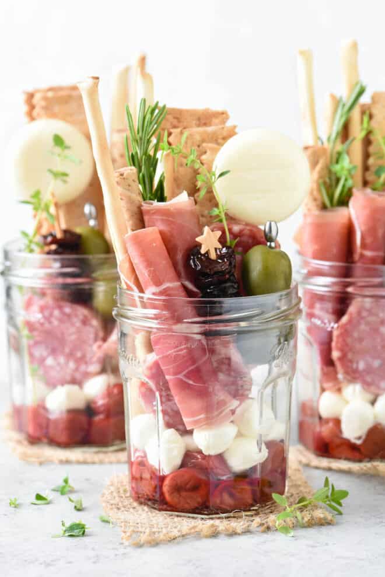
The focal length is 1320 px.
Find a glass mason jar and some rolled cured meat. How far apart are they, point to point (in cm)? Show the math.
Glass mason jar: at (207, 397), depth ≈ 62.4 cm
Rolled cured meat: at (174, 344), depth ≈ 62.5 cm
Offset across the image ≈ 2.9 cm
Depth offset = 62.5 − 62.4 = 0.1 cm
Total distance = √(offset across the image² + depth offset²) = √(2.9² + 0.1²) = 2.9 cm
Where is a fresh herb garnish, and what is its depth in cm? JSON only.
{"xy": [339, 154], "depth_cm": 74.2}
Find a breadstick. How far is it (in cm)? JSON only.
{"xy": [104, 165], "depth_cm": 64.7}
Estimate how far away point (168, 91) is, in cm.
92.7
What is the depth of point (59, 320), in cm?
74.6
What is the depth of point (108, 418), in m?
0.746
